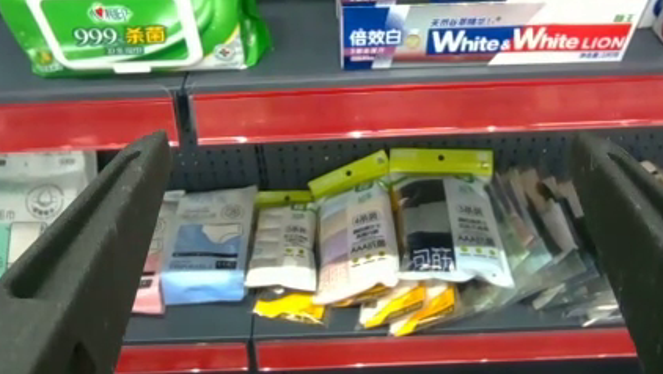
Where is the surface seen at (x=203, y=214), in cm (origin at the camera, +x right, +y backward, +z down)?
(-20.2, -79.7, 4.3)

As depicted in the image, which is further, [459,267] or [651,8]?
[459,267]

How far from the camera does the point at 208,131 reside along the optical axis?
41.1 centimetres

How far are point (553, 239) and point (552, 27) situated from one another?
42.3cm

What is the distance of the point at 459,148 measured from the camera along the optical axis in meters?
0.81

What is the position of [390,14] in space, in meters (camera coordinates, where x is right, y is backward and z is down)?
(0.042, -0.383, -0.128)

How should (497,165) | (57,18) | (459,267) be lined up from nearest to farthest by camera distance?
(57,18) → (459,267) → (497,165)

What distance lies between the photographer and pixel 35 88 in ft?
1.36

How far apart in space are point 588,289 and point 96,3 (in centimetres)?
66.4

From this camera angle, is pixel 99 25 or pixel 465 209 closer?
pixel 99 25

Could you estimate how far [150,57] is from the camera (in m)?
0.40

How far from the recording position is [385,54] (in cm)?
40.7

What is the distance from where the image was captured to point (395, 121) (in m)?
0.41

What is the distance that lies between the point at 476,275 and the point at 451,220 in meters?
0.09

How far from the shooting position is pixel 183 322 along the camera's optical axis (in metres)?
0.73

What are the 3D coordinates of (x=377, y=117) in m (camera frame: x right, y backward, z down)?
(0.035, -0.410, -0.055)

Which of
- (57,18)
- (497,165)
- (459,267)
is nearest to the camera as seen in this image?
(57,18)

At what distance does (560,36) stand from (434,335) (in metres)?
0.42

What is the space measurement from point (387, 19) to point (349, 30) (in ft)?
0.10

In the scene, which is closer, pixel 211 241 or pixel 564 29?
pixel 564 29

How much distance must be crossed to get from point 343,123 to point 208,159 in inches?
18.06

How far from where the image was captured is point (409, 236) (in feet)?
2.30

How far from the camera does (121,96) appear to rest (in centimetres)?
40.8
